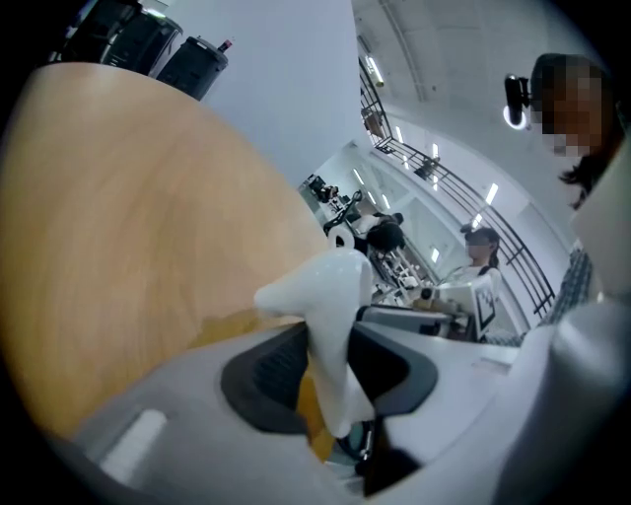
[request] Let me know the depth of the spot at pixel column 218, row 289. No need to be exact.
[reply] 0.12 m
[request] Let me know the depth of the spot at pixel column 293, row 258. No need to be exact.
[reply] 0.28 m
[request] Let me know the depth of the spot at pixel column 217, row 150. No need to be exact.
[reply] 0.23 m
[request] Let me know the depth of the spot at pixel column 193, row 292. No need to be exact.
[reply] 0.09 m
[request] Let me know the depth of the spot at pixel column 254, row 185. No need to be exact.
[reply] 0.30 m
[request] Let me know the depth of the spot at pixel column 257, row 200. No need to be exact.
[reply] 0.28 m
